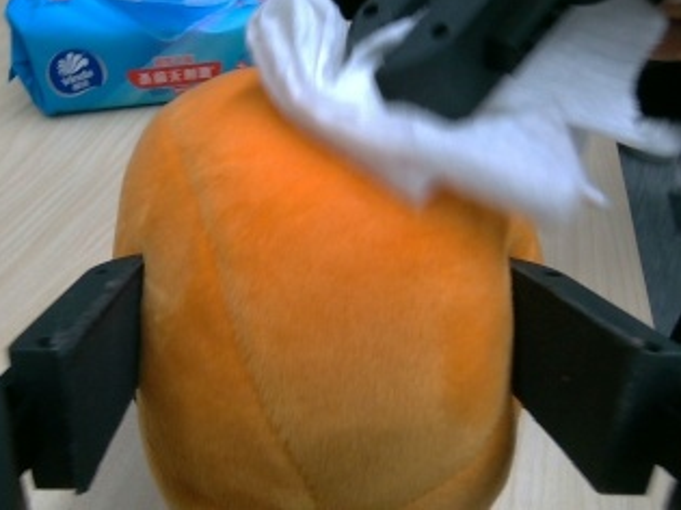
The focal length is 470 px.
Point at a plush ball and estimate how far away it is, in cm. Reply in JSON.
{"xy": [325, 398], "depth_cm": 7.5}
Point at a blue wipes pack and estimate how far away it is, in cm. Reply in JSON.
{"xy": [115, 50], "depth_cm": 28.6}
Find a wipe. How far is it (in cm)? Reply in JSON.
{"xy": [500, 154], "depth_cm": 8.0}
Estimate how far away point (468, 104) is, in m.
0.085
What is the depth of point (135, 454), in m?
0.165
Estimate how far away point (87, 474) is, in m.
0.067
